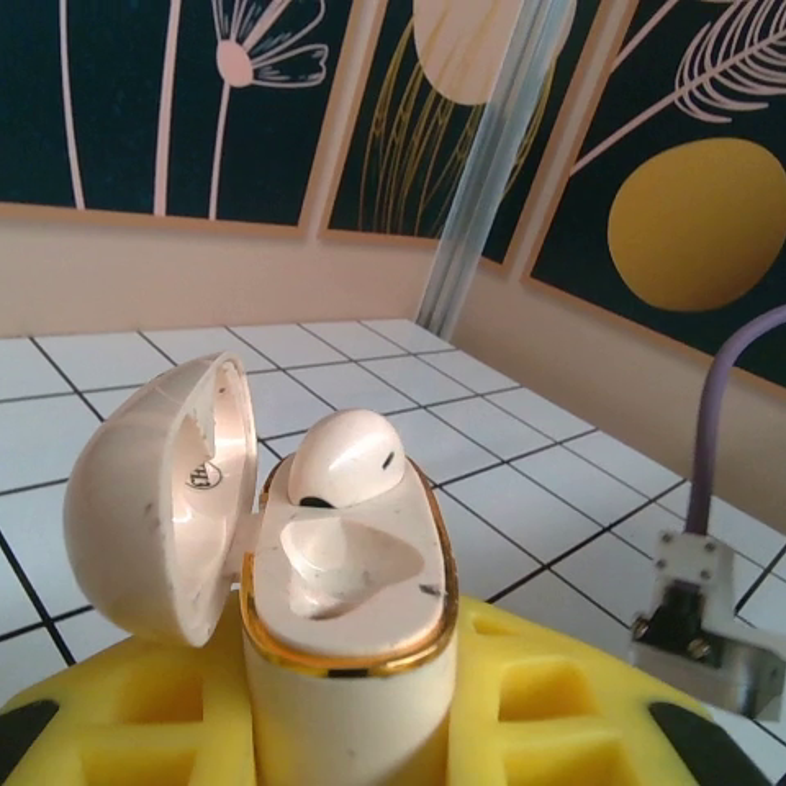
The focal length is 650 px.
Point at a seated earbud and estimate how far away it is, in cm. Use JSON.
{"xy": [351, 459], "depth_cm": 8.2}
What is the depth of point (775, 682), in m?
0.21
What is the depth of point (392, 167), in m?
0.74
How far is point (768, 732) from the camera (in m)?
0.36
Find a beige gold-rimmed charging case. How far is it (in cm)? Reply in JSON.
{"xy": [351, 588], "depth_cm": 6.8}
